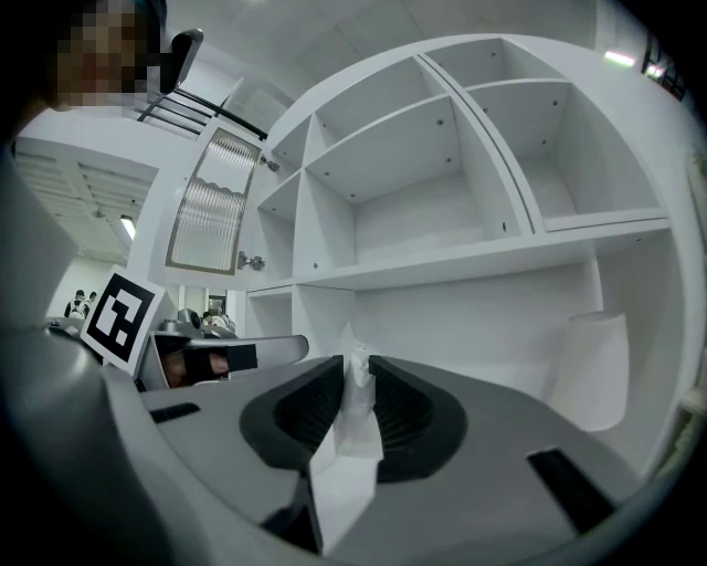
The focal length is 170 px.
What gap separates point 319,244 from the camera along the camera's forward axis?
0.432m

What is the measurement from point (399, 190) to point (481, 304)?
421 mm

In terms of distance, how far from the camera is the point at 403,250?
18.90 inches

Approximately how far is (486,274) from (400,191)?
0.364 meters

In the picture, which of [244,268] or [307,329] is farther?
[244,268]

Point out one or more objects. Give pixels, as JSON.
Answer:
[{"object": "pack", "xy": [356, 426]}]

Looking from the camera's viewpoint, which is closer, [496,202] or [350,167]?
[496,202]

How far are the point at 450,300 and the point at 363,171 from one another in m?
0.428

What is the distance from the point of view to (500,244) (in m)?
0.156

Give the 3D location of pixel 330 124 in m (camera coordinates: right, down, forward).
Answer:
(-0.100, -0.615, 0.518)

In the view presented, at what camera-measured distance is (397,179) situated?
1.525 feet

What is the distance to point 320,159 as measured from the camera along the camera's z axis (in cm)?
38.2

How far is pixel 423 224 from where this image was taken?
45.3cm

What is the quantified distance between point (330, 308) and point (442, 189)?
0.472 meters

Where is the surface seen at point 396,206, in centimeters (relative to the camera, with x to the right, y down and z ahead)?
(12.9, -23.8, 50.9)

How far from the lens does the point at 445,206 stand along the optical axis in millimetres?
421

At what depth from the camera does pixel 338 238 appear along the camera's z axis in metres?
0.504

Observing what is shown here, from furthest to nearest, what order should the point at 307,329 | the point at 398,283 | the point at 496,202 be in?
1. the point at 398,283
2. the point at 307,329
3. the point at 496,202
